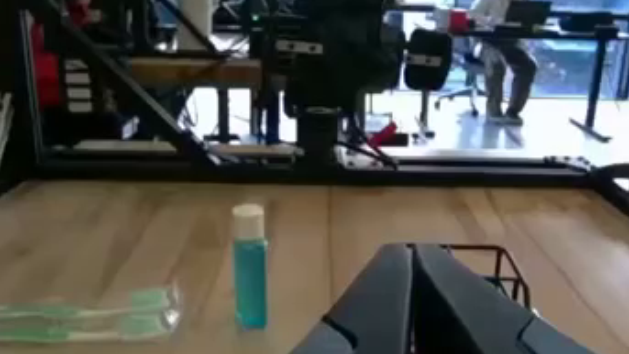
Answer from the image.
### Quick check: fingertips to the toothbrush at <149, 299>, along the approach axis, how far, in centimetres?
approx. 30.9 centimetres

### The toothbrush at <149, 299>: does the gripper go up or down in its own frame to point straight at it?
down

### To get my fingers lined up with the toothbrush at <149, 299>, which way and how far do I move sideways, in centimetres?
18.3 centimetres left

